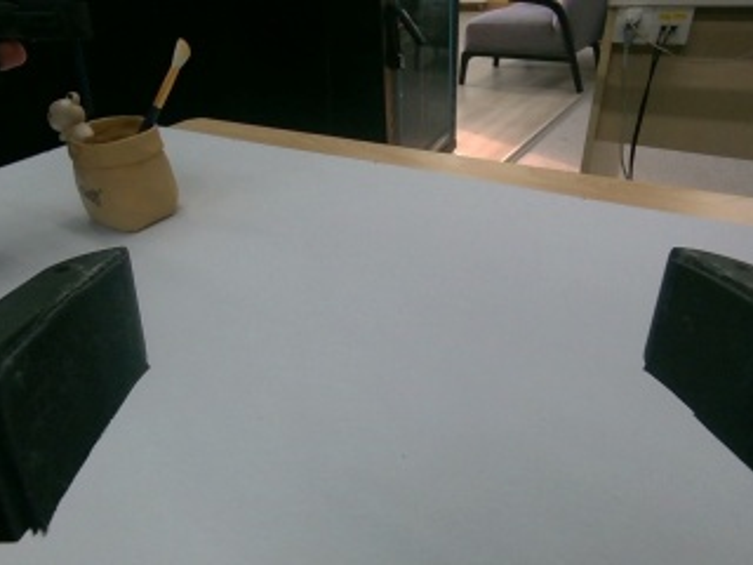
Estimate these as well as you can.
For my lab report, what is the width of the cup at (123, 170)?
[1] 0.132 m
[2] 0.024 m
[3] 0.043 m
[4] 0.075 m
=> [4]
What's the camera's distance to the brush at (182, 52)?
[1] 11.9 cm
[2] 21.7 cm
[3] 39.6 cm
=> [3]
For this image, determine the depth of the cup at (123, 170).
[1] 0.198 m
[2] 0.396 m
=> [2]
